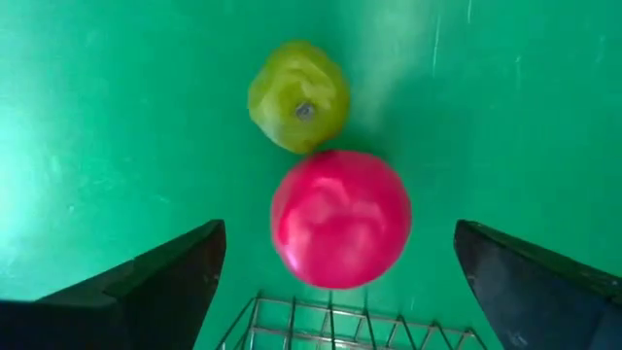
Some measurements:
Which side would I find the tomato at x=298, y=96 on relative to my fingers, left or right?
Answer: left
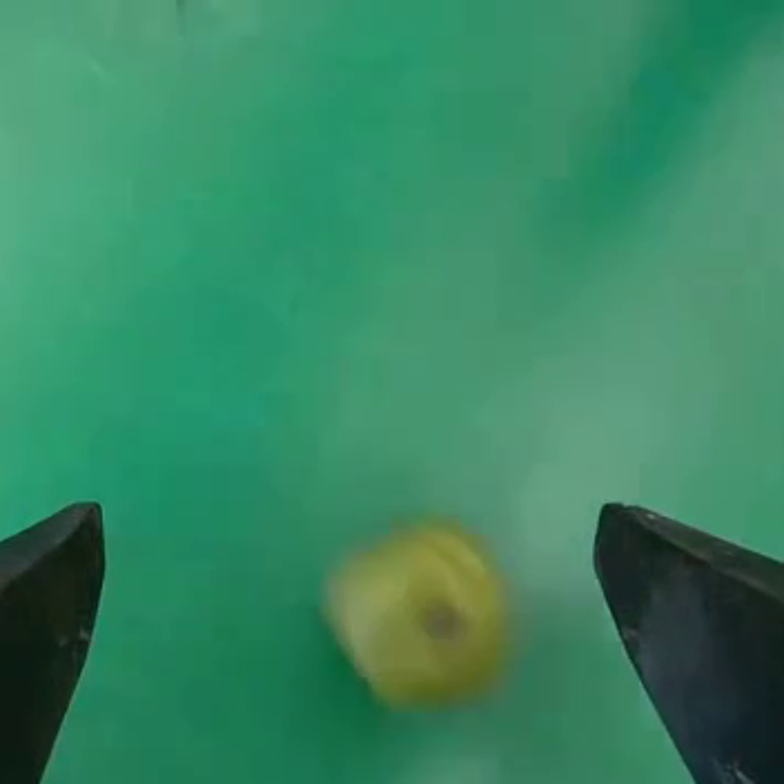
Which side would I find the yellow-green round fruit at x=419, y=615 on relative to my fingers, left or right?
Answer: right
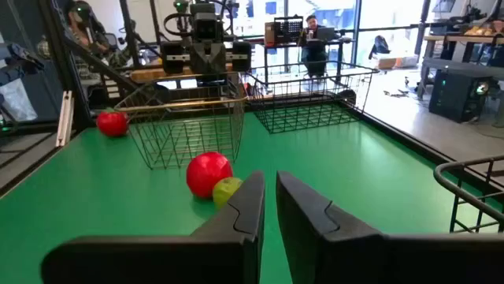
Which side would I find the yellow-green round fruit at x=226, y=186 on relative to my fingers, left or right?
Answer: left
